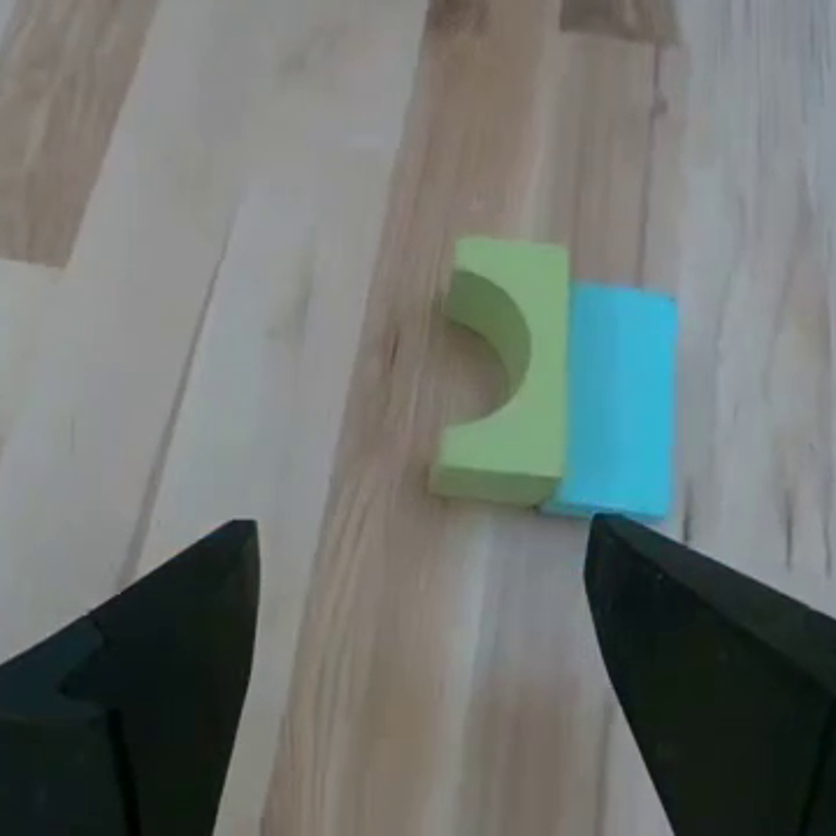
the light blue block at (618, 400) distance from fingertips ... 10.2 cm
